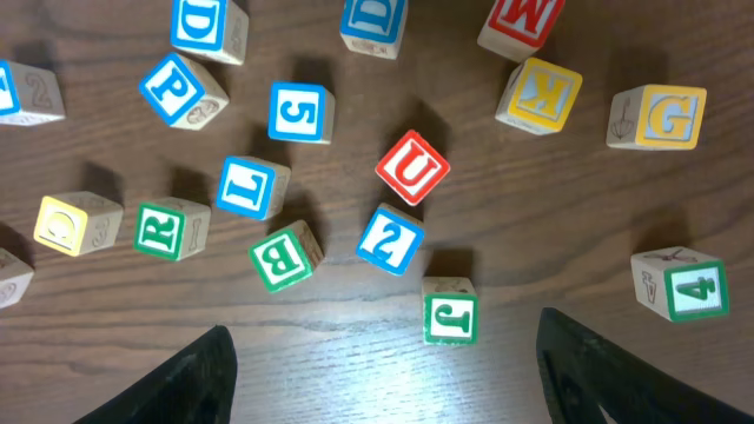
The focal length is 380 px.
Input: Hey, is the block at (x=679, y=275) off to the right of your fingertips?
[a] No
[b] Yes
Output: [b] Yes
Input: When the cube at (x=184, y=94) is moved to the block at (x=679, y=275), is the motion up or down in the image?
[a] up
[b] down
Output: [b] down
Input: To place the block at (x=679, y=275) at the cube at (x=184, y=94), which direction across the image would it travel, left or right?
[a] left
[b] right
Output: [a] left
